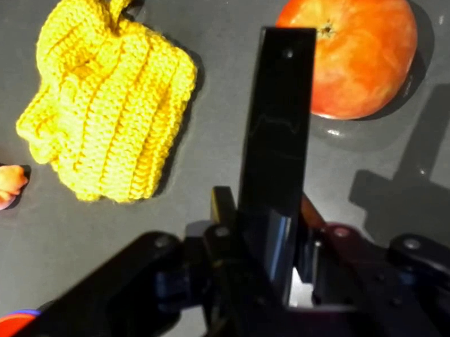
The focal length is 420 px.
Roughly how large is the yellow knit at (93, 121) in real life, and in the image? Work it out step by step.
Real span ≈ 16.3 cm
Edges: (69, 187), (131, 21)
Span in pixels = √((131 − 69)² + (187 − 21)²) = 177 px
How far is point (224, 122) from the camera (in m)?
0.346
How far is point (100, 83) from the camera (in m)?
0.352
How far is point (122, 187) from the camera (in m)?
0.349
